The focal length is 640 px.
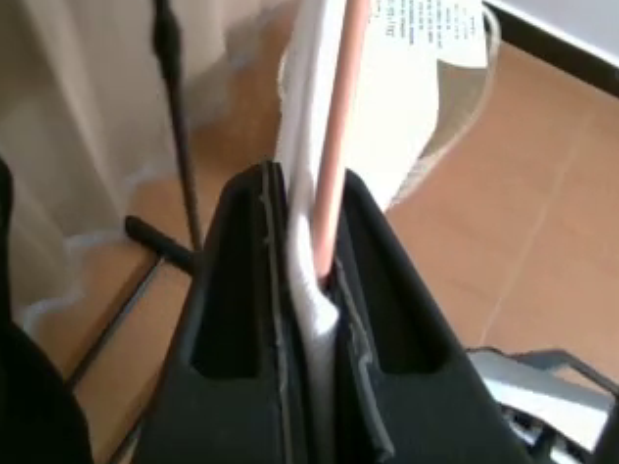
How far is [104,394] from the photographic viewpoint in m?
1.258

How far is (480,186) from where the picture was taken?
1.522m

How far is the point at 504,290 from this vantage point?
56.34 inches

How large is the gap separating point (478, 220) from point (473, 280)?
148 mm

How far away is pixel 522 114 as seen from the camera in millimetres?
1599

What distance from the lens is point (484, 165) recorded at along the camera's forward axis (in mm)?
1542

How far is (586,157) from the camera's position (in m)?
1.568

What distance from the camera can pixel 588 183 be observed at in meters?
1.543

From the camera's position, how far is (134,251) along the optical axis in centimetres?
137.7

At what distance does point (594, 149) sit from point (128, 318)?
115.2cm

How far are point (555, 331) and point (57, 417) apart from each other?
110.0 cm

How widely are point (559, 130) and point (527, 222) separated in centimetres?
26.4

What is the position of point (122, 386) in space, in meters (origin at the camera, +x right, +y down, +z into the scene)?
(-0.381, 0.315, 1.268)

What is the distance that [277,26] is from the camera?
1.630 metres

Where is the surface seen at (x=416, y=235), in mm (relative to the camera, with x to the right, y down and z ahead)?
(235, 8, 1460)

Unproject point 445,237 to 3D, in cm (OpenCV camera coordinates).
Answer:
(30.1, 1.2, 146.7)
